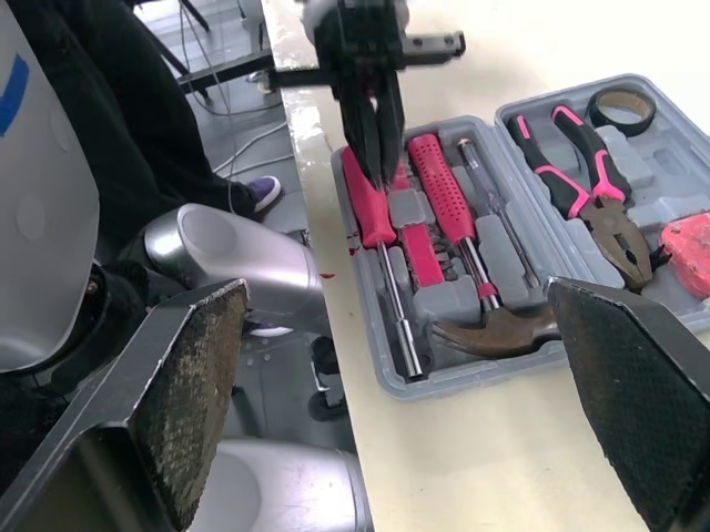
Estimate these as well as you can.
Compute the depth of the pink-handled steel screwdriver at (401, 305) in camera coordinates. I'd say 26.1 centimetres.
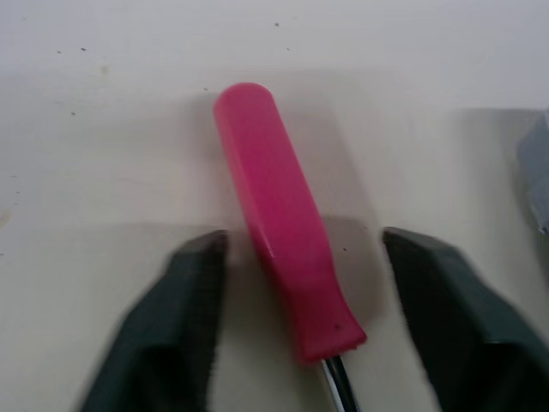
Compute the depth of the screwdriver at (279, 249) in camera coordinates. I'd say 9.4 centimetres.
